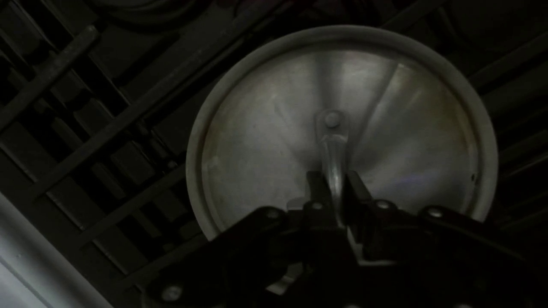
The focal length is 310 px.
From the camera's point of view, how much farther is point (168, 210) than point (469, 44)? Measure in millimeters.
Around 65 millimetres.
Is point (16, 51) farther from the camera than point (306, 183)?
Yes.
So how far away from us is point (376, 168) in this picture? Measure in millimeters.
Around 173 millimetres.
